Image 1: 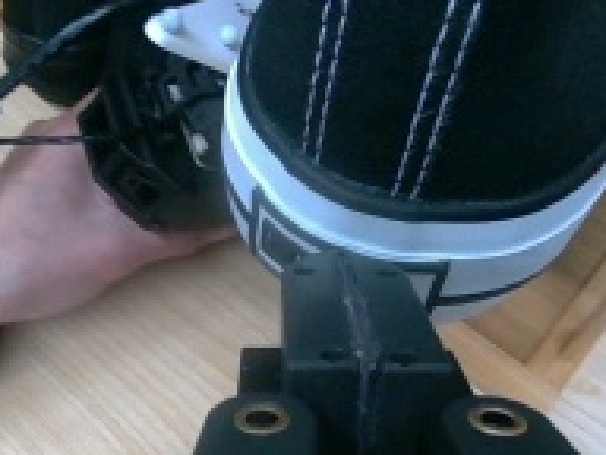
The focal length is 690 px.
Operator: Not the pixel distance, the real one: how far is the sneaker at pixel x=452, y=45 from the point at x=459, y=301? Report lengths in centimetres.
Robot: approx. 5.8cm
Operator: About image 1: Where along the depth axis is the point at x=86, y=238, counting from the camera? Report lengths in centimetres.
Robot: approx. 28.9cm
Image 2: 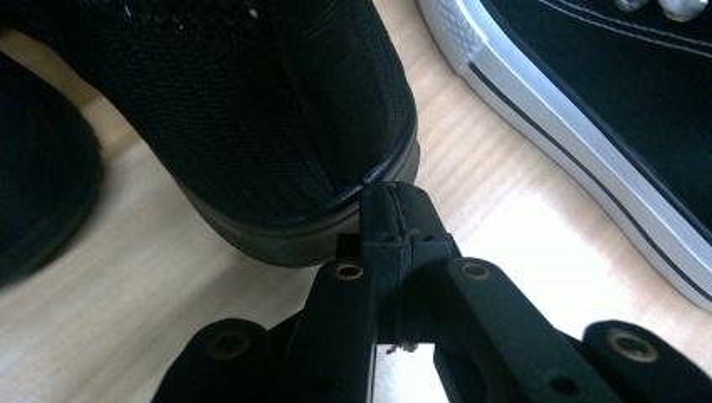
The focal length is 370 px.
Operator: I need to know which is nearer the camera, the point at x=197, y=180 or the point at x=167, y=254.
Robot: the point at x=197, y=180
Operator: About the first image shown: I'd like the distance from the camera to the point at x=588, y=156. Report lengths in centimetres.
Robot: approx. 14.3cm
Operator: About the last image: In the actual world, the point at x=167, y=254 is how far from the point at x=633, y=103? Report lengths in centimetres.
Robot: approx. 18.6cm
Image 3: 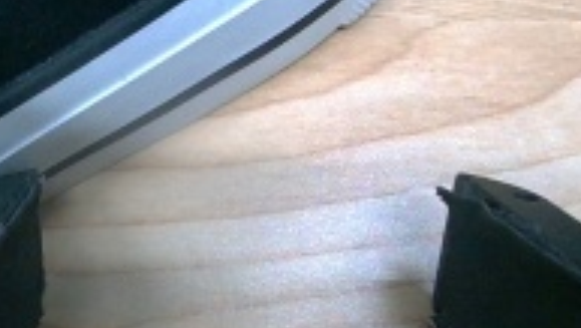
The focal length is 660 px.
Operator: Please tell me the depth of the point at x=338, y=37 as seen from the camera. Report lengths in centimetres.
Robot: approx. 13.8cm
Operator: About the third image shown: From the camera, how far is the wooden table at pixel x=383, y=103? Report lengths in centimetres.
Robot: approx. 13.1cm
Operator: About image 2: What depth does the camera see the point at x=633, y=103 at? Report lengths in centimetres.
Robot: approx. 13.3cm
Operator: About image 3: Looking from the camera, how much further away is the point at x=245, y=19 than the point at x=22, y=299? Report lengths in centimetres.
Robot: approx. 3.2cm
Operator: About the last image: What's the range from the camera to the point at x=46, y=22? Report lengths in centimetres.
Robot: approx. 8.8cm
